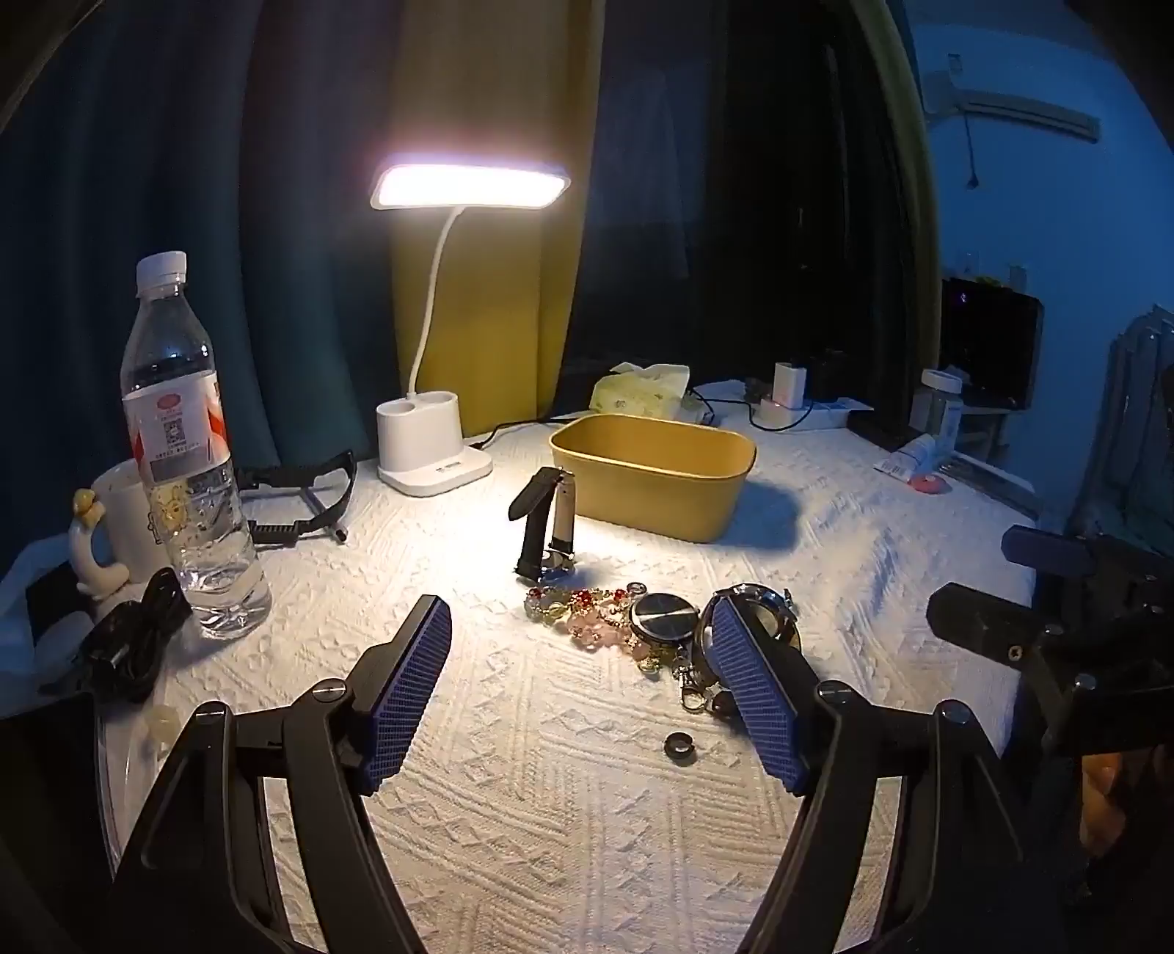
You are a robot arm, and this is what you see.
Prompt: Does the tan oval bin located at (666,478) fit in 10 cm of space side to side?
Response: nope

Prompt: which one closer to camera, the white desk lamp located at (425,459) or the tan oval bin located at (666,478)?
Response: It looks like the tan oval bin is nearer.

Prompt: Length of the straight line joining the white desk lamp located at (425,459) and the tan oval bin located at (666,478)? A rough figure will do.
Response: 10 in

